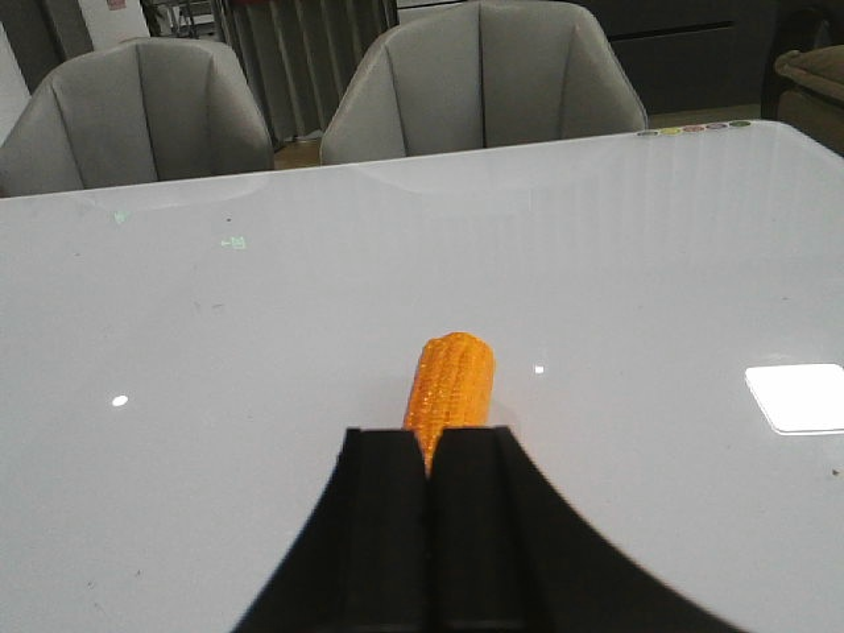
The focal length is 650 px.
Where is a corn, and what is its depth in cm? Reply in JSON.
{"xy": [452, 385], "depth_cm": 35.4}
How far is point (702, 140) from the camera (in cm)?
78.4
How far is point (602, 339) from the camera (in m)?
0.445
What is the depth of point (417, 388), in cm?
36.3
